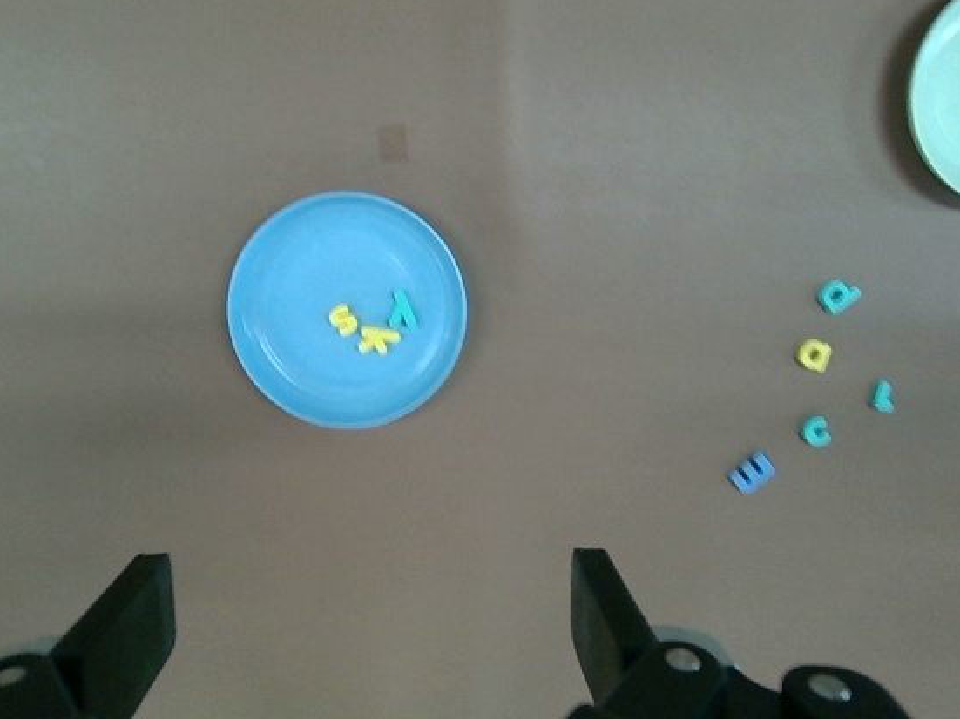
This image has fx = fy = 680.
<question>In the tool frame, what's the up-or-down component of the offset to the blue plate @ x=340, y=248 from the tool axis (inches)?</question>
<answer>Up by 3.0 in.</answer>
<question>In the left-right direction, how far is the blue plate @ x=340, y=248 from the fingers (inches)?</question>
<answer>Left by 2.2 in.</answer>
<question>Where along the depth axis is the blue plate @ x=340, y=248, counting from the camera (inches)?</question>
<answer>About 22.6 in.</answer>
